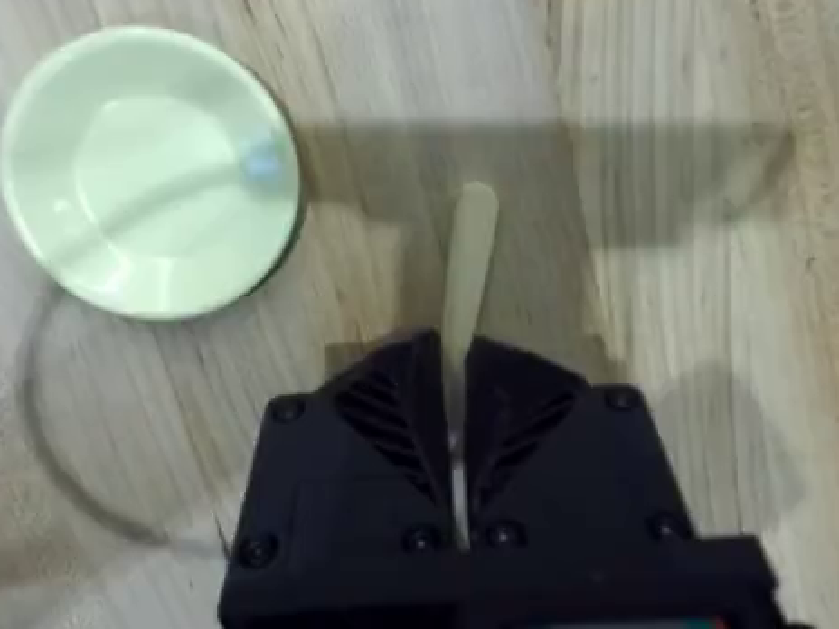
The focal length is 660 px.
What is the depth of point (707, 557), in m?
0.100
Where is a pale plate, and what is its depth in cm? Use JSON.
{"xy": [149, 170], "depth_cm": 18.8}
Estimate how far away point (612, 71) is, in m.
0.196
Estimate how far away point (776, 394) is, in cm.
22.1
